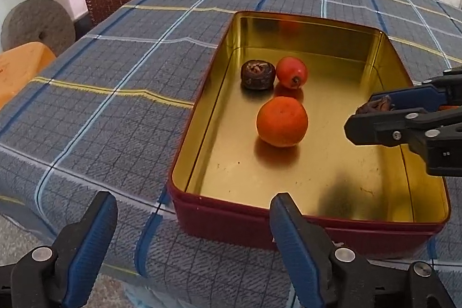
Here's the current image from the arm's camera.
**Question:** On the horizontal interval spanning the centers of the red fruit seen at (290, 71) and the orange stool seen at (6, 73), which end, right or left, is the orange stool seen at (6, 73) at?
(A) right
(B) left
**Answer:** B

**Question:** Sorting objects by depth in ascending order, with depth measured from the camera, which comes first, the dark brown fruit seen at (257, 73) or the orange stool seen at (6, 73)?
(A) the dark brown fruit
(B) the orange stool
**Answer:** A

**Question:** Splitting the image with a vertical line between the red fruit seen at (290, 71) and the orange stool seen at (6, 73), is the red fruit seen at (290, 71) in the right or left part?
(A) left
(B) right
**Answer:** B

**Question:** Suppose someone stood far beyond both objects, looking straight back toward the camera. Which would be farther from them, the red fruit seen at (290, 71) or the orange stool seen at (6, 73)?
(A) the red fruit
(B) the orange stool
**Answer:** A

